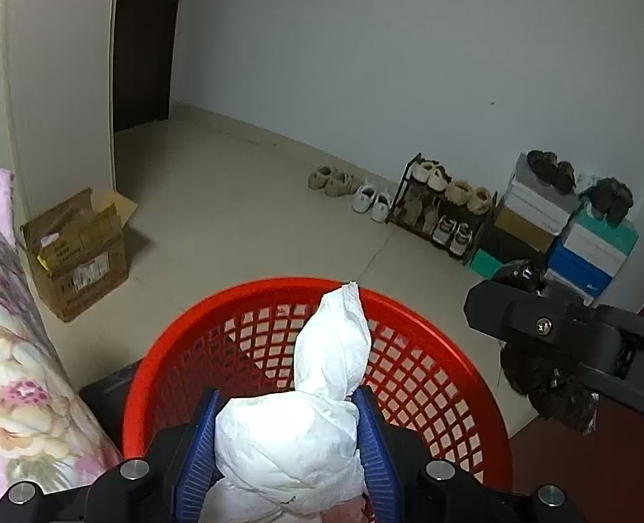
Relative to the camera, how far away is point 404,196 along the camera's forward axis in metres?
1.649

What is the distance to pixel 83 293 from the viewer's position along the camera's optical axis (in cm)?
91.9

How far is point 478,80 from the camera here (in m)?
1.426

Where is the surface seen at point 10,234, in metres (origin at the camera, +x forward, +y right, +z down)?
(0.270, -0.285, -0.035)

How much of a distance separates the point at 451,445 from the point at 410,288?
1.182 m

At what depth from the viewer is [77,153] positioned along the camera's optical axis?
0.870 meters

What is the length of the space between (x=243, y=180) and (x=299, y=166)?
14.02 inches

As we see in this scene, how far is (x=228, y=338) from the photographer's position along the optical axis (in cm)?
22.7

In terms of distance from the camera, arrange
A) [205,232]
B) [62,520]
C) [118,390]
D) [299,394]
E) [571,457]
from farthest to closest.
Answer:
[205,232], [571,457], [118,390], [299,394], [62,520]

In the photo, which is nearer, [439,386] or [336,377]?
[336,377]

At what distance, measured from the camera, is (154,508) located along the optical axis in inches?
2.27

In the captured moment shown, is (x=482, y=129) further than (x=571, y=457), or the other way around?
(x=482, y=129)

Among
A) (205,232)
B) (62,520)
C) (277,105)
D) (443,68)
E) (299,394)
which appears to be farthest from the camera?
(277,105)

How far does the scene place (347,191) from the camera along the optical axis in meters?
1.778

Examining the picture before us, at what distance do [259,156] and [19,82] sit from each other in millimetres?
1375

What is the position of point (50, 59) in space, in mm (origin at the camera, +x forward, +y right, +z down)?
(648, -613, -505)

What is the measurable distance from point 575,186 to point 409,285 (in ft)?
2.714

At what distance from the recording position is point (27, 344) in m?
0.152

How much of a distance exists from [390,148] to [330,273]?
80.3cm

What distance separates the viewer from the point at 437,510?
0.203 feet

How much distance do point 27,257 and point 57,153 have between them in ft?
0.953

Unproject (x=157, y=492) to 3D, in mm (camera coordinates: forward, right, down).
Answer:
(62, -33, 46)

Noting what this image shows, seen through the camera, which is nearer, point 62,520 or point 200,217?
point 62,520
